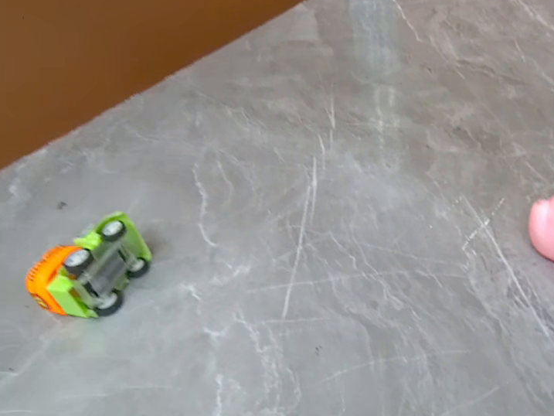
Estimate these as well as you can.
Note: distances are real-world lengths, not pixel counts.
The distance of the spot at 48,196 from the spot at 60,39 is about seventeen centimetres.
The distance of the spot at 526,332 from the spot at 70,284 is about twenty centimetres.
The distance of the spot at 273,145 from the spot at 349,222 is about nine centimetres.
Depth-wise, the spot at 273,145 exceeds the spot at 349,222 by seven centimetres.
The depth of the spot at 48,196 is thirty-six centimetres.
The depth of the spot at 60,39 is forty-six centimetres.
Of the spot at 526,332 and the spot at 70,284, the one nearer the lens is the spot at 526,332.
